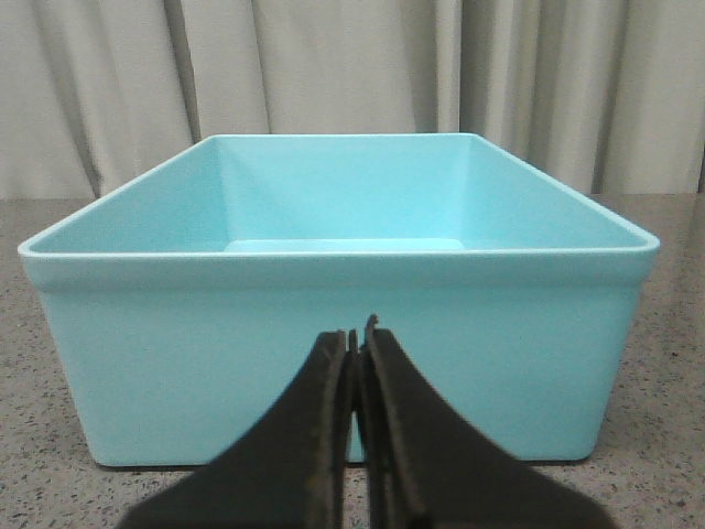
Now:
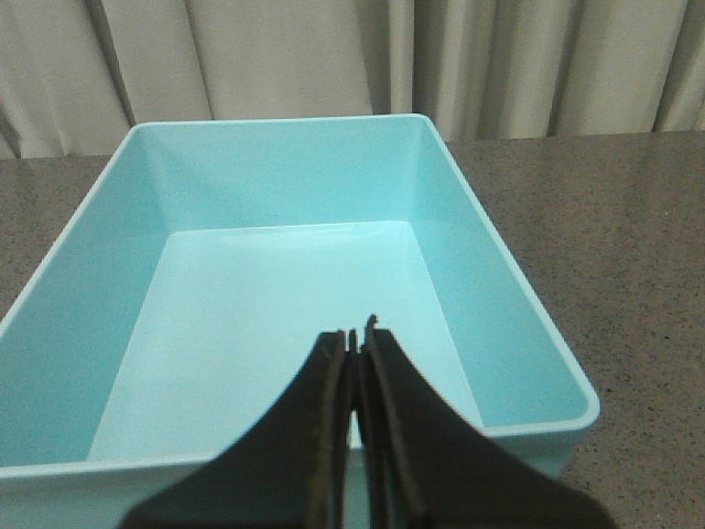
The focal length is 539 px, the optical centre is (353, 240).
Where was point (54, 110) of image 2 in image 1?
[136, 153]
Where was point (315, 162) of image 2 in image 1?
[370, 176]
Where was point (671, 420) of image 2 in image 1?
out of view
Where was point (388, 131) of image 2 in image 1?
[439, 148]
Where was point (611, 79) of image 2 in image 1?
[652, 141]
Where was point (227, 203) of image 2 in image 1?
[286, 214]
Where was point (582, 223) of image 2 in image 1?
hidden
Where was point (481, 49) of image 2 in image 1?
[524, 112]
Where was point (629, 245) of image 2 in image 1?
[685, 262]
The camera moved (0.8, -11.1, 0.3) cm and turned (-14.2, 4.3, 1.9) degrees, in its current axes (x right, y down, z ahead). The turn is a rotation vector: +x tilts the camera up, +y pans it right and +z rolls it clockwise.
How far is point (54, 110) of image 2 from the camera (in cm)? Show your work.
In image 1: (136, 153)
Lens distortion: small
With the camera's turn undone = (136, 153) rotated by (14.2, -4.3, -1.9) degrees = (63, 10)
Parallax in y = 10 - 110 = -100 px
Pixels from centre = 10 - 240 = -230 px
Depth = (focal length × move down - pixels from centre × move ahead) / parallax = (539 × (-11.1) - (-230) × 0.3) / (-100) = (-5982.9 - (-69)) / (-100) = -5913.9 / (-100) = 59.1 cm
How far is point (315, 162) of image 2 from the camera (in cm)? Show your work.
In image 1: (370, 176)
Lens distortion: small
With the camera's turn undone = (370, 176) rotated by (14.2, -4.3, -1.9) degrees = (325, 33)
Parallax in y = 33 - 162 = -129 px
Pixels from centre = 33 - 240 = -207 px
Depth = (focal length × move down - pixels from centre × move ahead) / parallax = (539 × (-11.1) - (-207) × 0.3) / (-129) = (-5982.9 - (-62.1)) / (-129) = -5920.8 / (-129) = 45.9 cm
